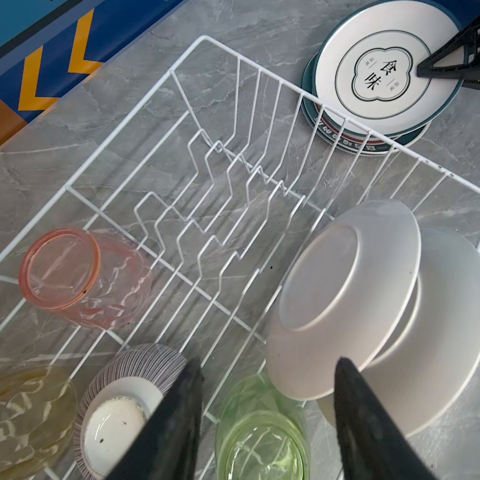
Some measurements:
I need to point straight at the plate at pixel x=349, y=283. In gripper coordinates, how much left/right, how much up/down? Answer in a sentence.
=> The in-plane displacement from the gripper axis to the plate at pixel x=349, y=283 amounts to 0.061 m to the right and 0.065 m down.
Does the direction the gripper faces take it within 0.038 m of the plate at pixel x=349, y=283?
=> no
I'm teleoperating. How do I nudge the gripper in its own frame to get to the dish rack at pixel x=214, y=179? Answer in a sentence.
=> In the end effector's own frame, reaching the dish rack at pixel x=214, y=179 takes a move of 0.067 m to the left, 0.069 m down and 0.309 m forward.
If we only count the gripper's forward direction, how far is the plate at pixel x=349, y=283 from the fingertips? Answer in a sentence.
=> Only counting the approach direction, the plate at pixel x=349, y=283 is forward of the fingertip plane by 0.116 m.
